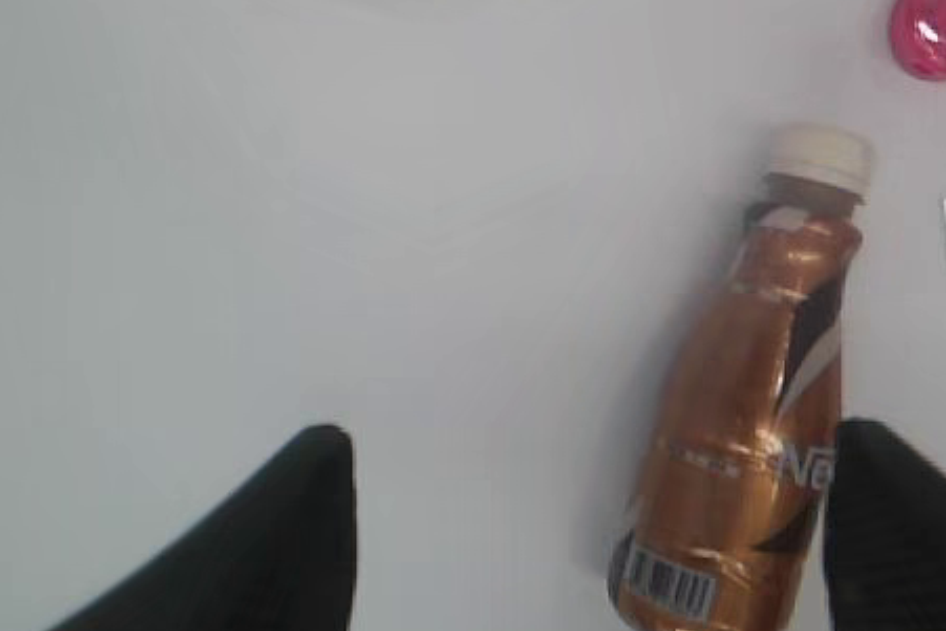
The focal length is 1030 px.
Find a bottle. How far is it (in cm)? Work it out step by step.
Pixel: (739, 464)
Opposite edges: (674, 364), (839, 413)
Size in pixels = √((839 - 674)² + (413 - 364)²) = 172 px
Real size ≈ 5.1 cm
Distance = focal length × real size / size in pixels = 1030 × 5.1 / 172 = 30.5 cm
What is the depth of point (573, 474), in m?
0.359
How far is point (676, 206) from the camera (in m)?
0.358
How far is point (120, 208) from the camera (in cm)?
36.1
